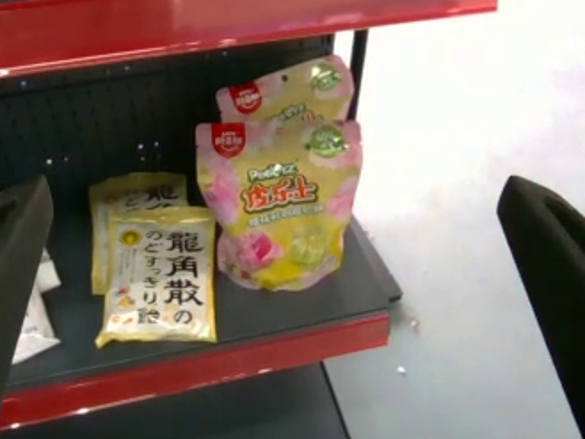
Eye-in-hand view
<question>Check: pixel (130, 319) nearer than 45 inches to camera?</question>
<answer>yes</answer>
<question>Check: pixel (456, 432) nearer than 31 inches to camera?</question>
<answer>no</answer>
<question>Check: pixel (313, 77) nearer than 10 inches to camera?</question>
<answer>no</answer>
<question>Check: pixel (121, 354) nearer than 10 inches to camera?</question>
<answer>no</answer>
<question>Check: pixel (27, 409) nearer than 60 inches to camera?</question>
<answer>yes</answer>
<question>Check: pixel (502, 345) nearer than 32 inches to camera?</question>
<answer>no</answer>
